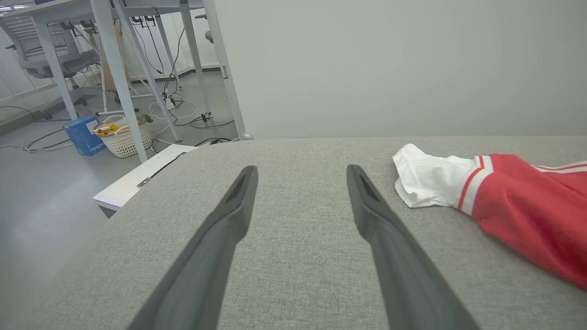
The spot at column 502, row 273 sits 172 millimetres from the camera.
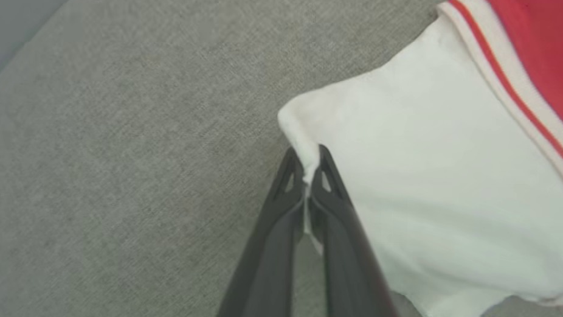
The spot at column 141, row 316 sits 154 millimetres from the camera.
